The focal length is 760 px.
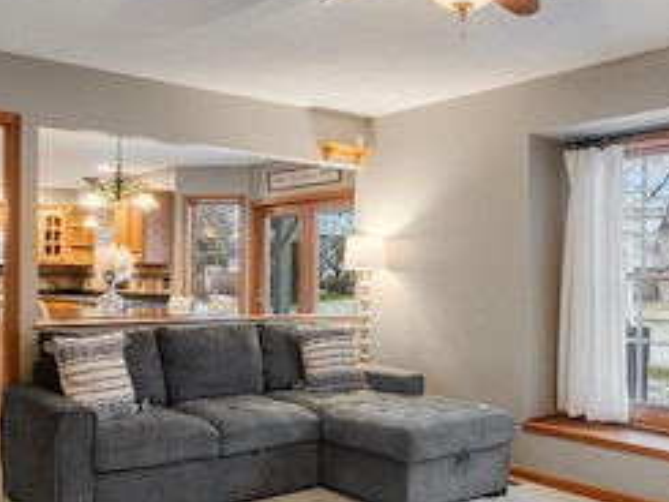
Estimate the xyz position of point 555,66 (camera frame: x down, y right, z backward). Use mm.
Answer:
(-1085, 1315, -4536)

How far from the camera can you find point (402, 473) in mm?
3850

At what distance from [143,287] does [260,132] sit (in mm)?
4190

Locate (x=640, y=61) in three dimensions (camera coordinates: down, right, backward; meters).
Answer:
(-1.05, 1.71, -4.27)

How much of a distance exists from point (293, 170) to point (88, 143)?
192 centimetres

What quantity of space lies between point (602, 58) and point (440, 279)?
1848mm

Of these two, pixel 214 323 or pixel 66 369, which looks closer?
pixel 66 369

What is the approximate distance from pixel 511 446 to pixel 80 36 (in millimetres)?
3457

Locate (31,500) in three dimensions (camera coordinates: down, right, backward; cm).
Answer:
(128, -155, -382)

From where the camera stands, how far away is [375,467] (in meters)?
4.03

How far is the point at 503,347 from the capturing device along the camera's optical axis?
16.3 feet

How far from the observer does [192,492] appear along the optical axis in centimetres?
391

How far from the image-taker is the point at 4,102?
432 cm

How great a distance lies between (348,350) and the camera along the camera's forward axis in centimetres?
517

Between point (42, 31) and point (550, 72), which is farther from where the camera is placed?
point (550, 72)

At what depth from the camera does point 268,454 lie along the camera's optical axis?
4.19 metres

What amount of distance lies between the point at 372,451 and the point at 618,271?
194 centimetres

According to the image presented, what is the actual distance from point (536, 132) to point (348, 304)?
276cm

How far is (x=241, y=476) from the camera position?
4.09 meters

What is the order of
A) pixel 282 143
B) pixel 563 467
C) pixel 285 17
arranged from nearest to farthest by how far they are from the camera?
pixel 285 17 < pixel 563 467 < pixel 282 143

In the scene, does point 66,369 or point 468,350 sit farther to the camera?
point 468,350

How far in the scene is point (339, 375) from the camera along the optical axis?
505 centimetres

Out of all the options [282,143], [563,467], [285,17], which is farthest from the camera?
[282,143]
